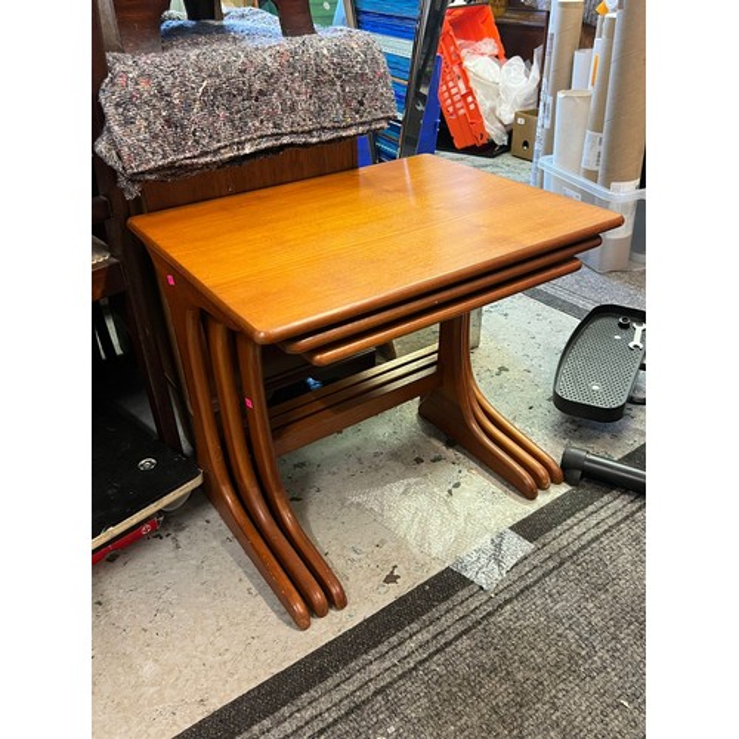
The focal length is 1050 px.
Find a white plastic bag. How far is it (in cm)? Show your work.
Location: (500, 84)
Opposite edges: (484, 39), (507, 141)
Size in pixels = sqrt((507 - 484)^2 + (141 - 39)^2) = 105 px
Real size ≈ 32.1 cm
Depth = focal length * real size / size in pixels = 1050 * 32.1 / 105 = 321.0 cm
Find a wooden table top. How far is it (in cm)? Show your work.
Location: (359, 238)
Opposite edges: (160, 256), (621, 216)
Size in pixels = sqrt((621 - 160)^2 + (256 - 216)^2) = 463 px
Real size ≈ 57.0 cm
Depth = focal length * real size / size in pixels = 1050 * 57.0 / 463 = 129.3 cm
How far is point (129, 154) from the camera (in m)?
1.313
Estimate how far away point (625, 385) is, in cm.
174.5
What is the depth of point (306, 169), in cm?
150.4
